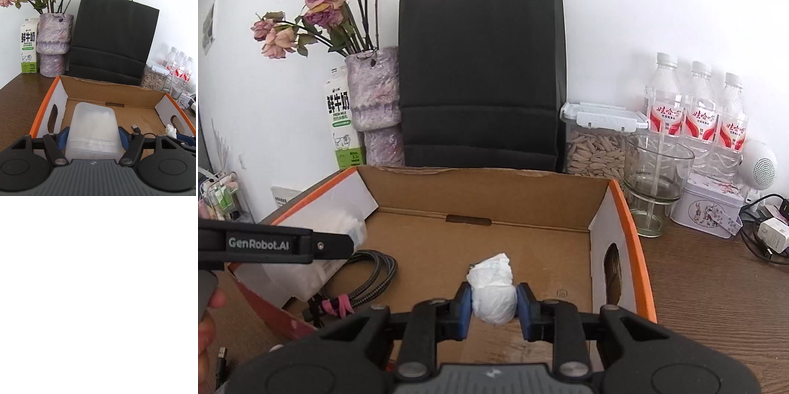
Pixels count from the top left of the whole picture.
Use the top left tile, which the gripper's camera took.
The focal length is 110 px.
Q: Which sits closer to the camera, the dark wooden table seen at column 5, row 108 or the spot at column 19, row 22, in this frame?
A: the dark wooden table seen at column 5, row 108
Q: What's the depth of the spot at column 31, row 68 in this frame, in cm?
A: 40.2 centimeters
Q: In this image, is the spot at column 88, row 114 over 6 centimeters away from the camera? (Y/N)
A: Y
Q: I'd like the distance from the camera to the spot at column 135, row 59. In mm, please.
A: 350 millimeters
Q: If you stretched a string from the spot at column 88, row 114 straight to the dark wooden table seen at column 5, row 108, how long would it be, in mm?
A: 256 millimeters
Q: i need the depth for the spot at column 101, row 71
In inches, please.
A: 15.1 inches
